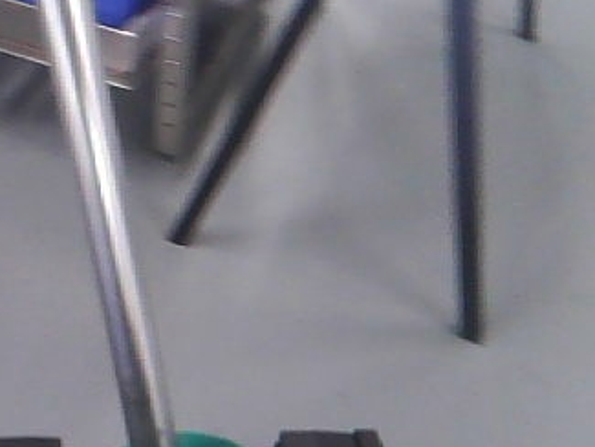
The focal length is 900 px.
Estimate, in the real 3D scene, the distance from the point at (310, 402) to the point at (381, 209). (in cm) I get 47.7 cm.
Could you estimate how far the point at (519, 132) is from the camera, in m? I'd estimate 2.005 m.
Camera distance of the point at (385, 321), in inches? I'd estimate 61.9 in.
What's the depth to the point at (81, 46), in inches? The point at (81, 46) sits about 4.2 in away.
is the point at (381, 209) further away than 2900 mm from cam No
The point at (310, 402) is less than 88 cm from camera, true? No
